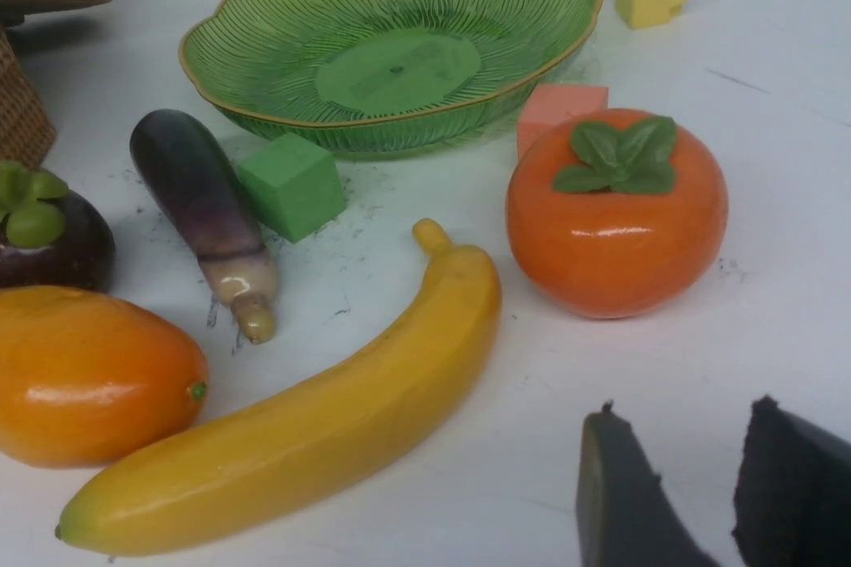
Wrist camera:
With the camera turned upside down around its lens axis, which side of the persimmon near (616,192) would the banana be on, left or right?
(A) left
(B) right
B
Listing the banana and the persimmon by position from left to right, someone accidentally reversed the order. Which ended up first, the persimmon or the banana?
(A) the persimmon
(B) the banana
A
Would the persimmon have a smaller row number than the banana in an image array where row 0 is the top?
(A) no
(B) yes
B
